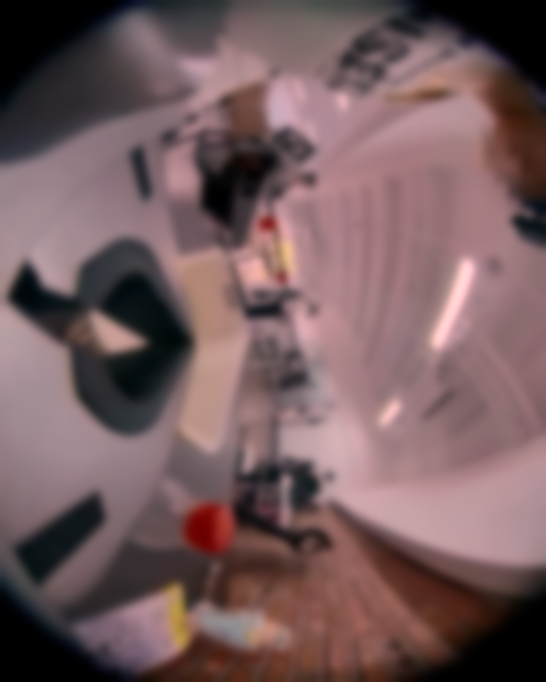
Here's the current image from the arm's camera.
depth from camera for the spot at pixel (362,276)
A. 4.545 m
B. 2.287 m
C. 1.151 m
A. 4.545 m
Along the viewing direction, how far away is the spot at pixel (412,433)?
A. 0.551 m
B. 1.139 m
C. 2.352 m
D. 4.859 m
C. 2.352 m
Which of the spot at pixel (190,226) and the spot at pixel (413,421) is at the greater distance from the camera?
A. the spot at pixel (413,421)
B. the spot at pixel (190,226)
A. the spot at pixel (413,421)
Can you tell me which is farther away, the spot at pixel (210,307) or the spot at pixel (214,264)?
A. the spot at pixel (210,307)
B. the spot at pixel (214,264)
A. the spot at pixel (210,307)
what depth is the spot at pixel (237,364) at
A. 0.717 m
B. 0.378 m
B. 0.378 m
